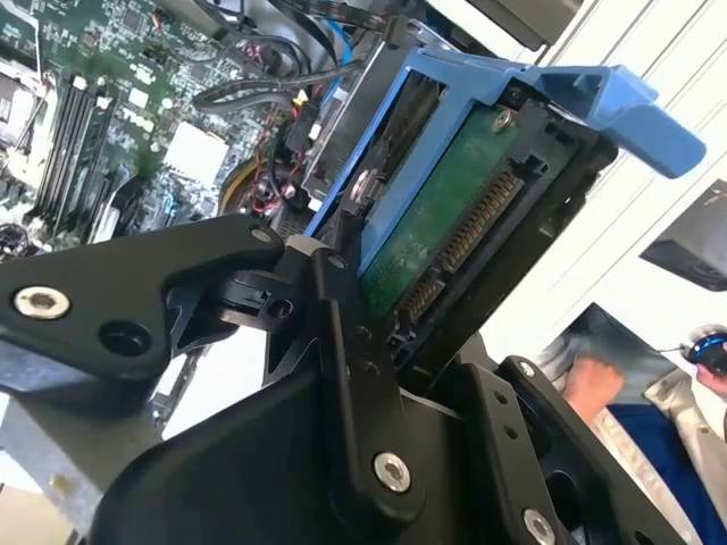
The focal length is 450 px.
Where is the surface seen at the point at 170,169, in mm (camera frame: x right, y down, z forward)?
(-172, -91, 404)

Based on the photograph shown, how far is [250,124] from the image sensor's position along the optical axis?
0.390 m

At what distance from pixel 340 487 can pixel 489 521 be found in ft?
0.089

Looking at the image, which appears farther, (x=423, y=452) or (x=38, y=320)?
(x=423, y=452)

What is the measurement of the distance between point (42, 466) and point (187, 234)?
4.8cm

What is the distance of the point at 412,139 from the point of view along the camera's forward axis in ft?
0.484

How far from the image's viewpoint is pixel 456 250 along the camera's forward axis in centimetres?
10.2

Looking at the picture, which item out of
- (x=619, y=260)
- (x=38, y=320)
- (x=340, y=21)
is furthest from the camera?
(x=619, y=260)

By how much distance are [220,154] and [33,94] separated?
157 millimetres

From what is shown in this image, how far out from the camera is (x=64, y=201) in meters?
0.395

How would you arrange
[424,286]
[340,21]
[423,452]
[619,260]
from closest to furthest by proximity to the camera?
1. [423,452]
2. [424,286]
3. [340,21]
4. [619,260]

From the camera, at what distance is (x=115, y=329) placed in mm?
68

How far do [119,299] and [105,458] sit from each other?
0.079 ft

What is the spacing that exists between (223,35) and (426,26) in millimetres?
199

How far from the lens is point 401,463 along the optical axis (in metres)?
0.068

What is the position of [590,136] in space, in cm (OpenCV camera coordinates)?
(4.3, -2.5, 8.4)

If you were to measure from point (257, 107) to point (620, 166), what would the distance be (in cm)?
34.2

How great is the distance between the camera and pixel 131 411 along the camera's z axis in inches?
2.60

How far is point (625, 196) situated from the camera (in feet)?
1.449

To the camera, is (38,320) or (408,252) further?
(408,252)

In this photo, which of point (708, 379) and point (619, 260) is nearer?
point (619, 260)

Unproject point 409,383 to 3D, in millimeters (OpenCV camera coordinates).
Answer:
(12, 29, 114)

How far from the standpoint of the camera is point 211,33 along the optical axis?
14.12 inches
